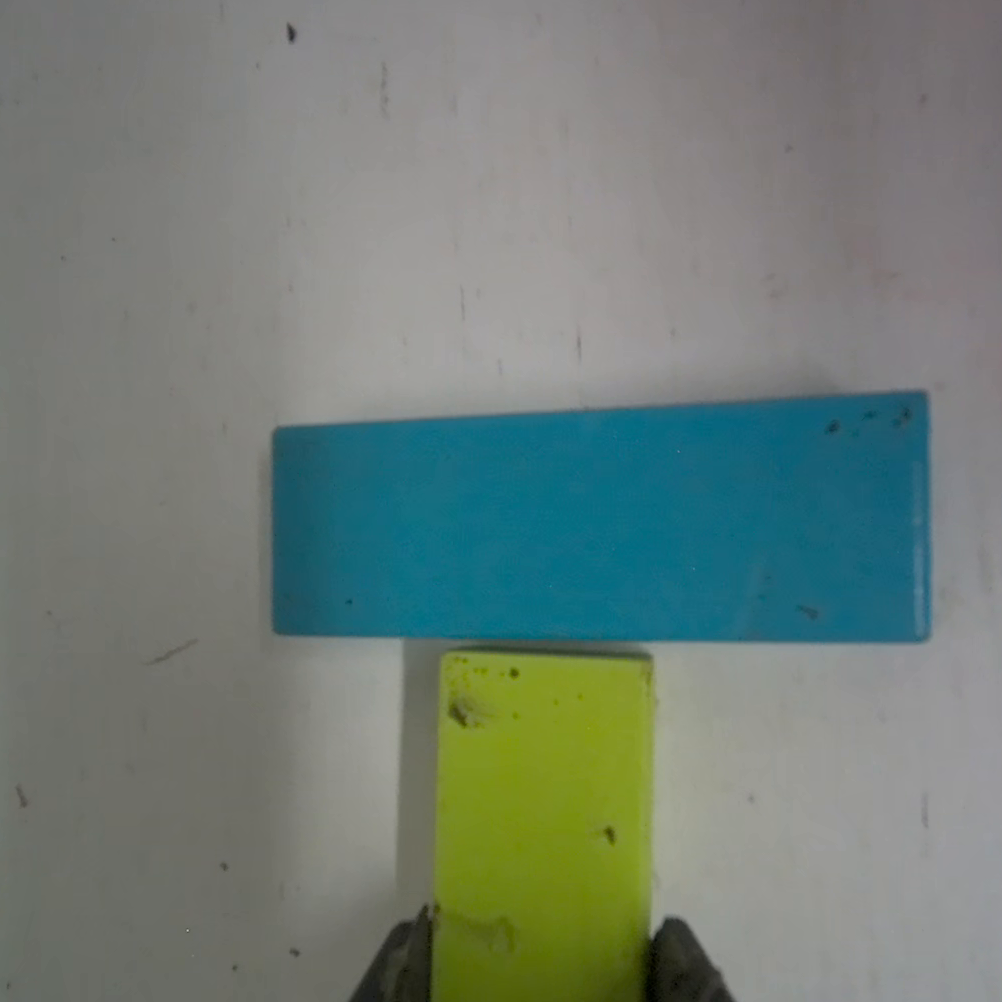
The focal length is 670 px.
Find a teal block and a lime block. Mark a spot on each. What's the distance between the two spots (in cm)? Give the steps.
Teal block: at (596, 516), depth ~ 9.0 cm
Lime block: at (544, 812), depth ~ 8.6 cm
Offset in the image plane ~ 3.6 cm
Depth offset = 9.0 - 8.6 = 0.4 cm
Total distance = sqrt(offset in the image plane**2 + depth offset**2) = sqrt(3.6**2 + 0.4**2) = 3.6 cm
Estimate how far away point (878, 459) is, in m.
0.082
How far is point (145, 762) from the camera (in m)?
0.121
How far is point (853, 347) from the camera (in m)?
0.096
